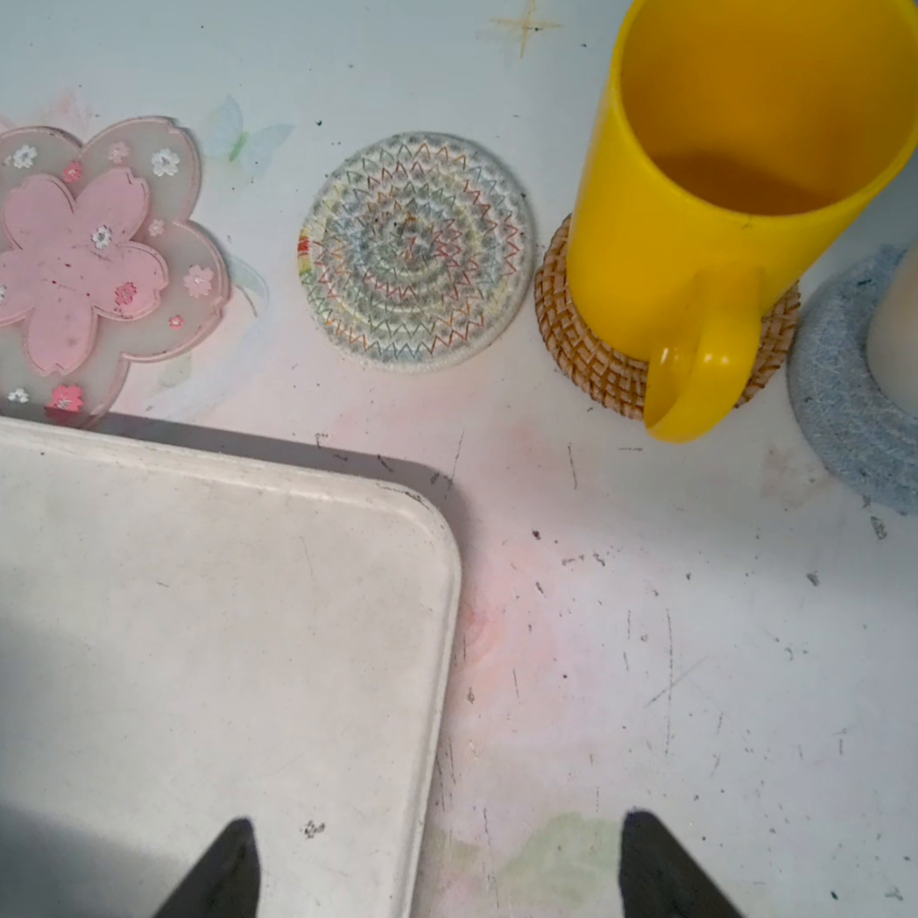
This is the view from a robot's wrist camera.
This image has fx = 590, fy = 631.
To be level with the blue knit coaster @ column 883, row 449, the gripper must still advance 154 millimeters.
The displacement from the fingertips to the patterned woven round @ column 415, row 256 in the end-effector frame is 4 millimeters left, 62 millimeters up and 222 millimeters forward.
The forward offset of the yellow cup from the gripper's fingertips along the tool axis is 172 millimeters.
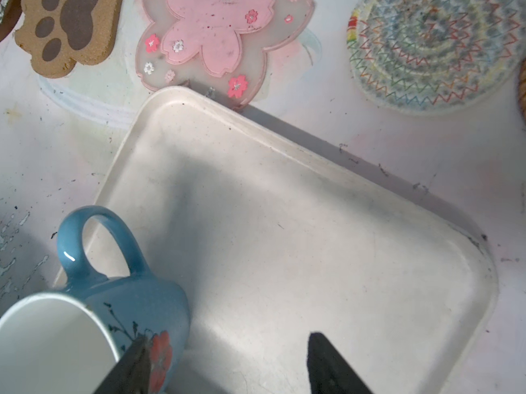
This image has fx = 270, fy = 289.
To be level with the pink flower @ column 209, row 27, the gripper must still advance 207 millimeters.
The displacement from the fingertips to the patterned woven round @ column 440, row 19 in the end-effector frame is 148 millimeters right, 103 millimeters up and 151 millimeters forward.
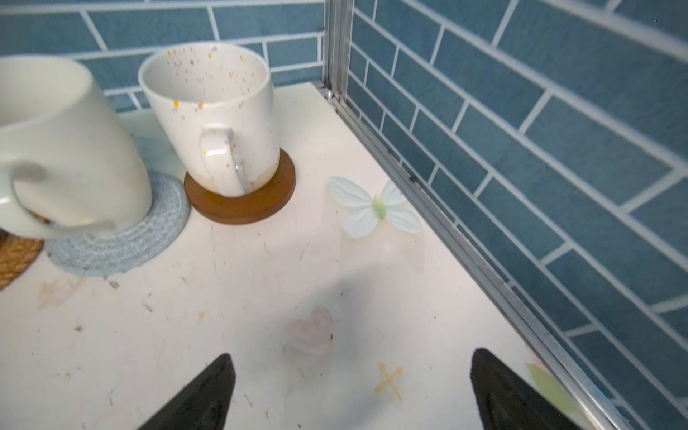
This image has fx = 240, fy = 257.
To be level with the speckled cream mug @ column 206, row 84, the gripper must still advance 191 millimeters.
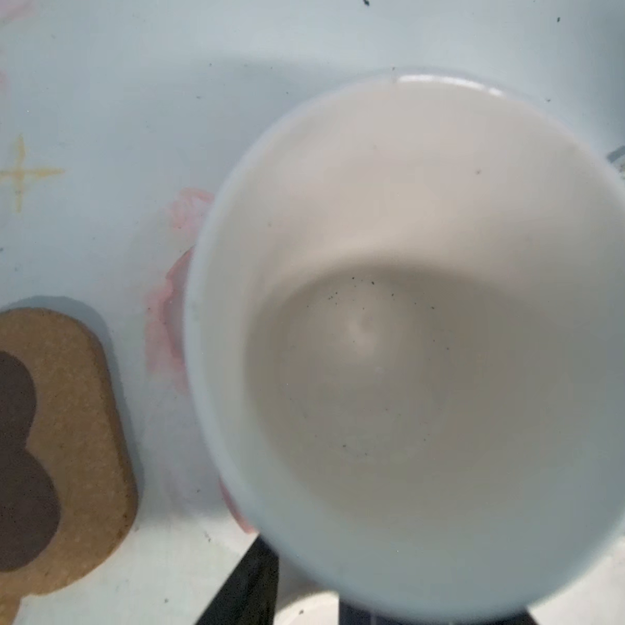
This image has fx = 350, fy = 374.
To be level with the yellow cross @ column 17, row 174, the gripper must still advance 86 millimeters.
